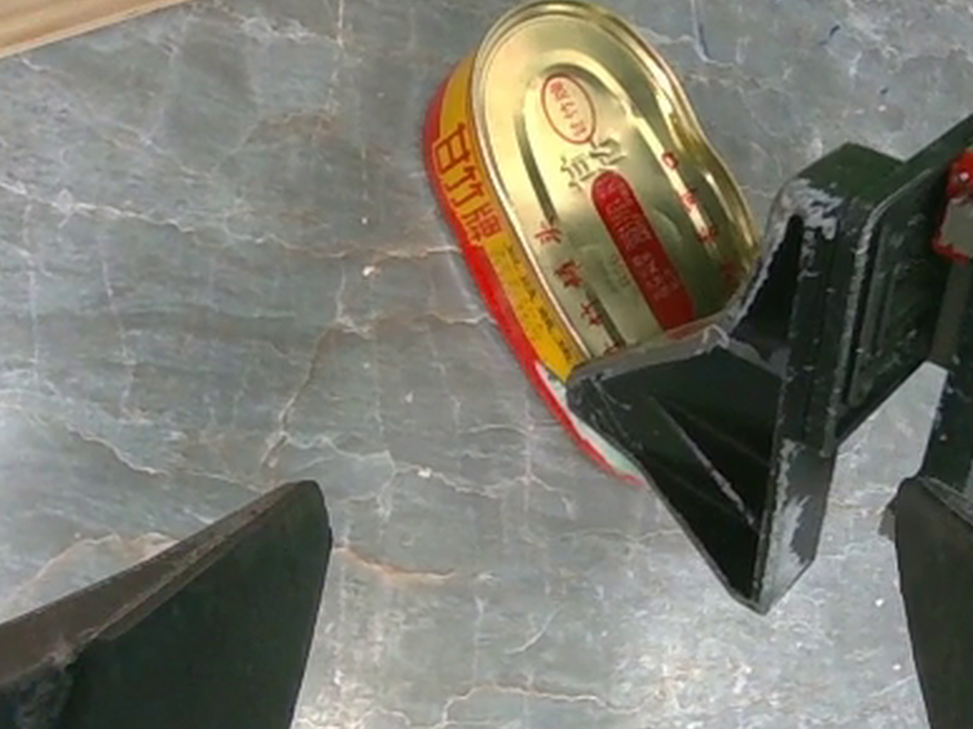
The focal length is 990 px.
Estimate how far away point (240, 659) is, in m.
0.117
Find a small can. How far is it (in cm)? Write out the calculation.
Location: (597, 214)
Edges: (483, 294), (719, 159)
Size in the image = sqrt((719 - 483)^2 + (294 - 159)^2) = 272 px
Real size ≈ 7.8 cm
Distance from the camera = focal length * real size / size in the image = 990 * 7.8 / 272 = 28.4 cm
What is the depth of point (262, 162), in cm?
26.3
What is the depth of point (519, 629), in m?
0.290
